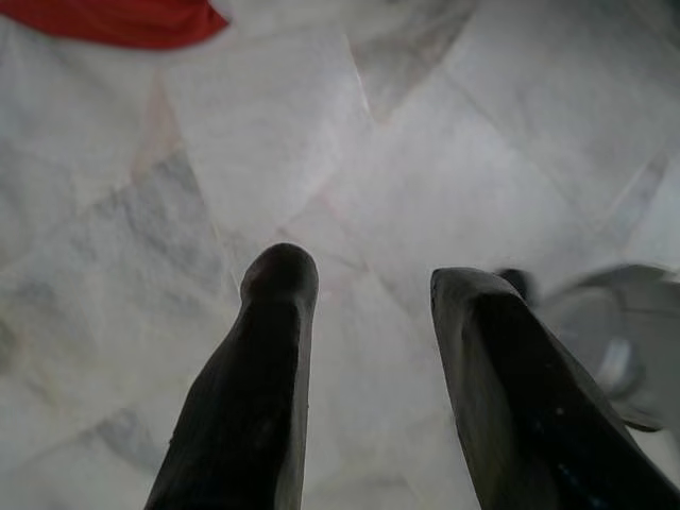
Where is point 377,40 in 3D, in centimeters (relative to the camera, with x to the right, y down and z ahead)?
(5.0, -30.5, 62.0)

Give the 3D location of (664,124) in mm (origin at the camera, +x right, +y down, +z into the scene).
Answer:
(436, -175, 584)

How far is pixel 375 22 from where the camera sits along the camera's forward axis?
61.9 cm

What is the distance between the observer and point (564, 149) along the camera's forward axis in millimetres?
600

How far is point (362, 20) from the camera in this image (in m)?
0.62

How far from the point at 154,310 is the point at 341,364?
0.31m

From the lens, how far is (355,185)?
2.084 ft

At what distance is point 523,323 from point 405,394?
24.05 inches

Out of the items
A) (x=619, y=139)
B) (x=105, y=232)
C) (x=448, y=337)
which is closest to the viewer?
(x=448, y=337)

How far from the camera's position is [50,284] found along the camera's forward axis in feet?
2.35

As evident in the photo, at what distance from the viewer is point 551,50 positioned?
1.954ft

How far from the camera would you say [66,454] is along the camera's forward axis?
2.504 feet

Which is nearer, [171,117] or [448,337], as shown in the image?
[448,337]

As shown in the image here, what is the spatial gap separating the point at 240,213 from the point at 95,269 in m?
0.27

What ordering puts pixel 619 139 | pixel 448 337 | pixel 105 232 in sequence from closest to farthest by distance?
pixel 448 337
pixel 619 139
pixel 105 232

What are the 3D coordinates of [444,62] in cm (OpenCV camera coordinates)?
(14.4, -27.2, 61.3)

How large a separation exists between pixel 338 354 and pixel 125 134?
0.47 m

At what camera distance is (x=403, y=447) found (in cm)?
65.0

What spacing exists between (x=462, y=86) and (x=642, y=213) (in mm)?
303

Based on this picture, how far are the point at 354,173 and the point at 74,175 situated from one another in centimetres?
45.2

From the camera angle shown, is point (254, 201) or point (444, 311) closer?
point (444, 311)

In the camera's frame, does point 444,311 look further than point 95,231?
No

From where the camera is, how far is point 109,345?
0.71 metres
